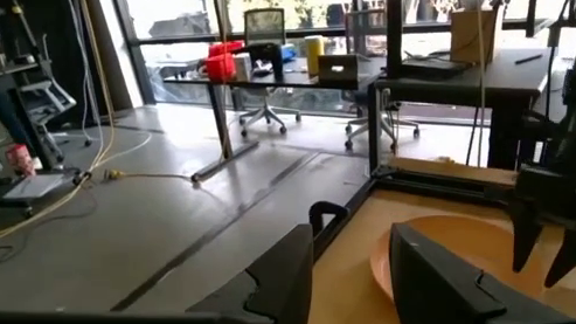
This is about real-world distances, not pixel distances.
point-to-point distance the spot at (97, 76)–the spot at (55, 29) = 0.59 m
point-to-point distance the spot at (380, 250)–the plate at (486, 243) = 0.18 m
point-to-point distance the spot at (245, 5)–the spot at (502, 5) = 3.31 m
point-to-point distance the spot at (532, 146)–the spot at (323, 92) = 3.00 m
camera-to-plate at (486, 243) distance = 0.60 m
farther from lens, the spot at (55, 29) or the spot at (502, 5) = The spot at (55, 29)
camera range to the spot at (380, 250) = 0.61 m
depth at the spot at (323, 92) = 3.86 m
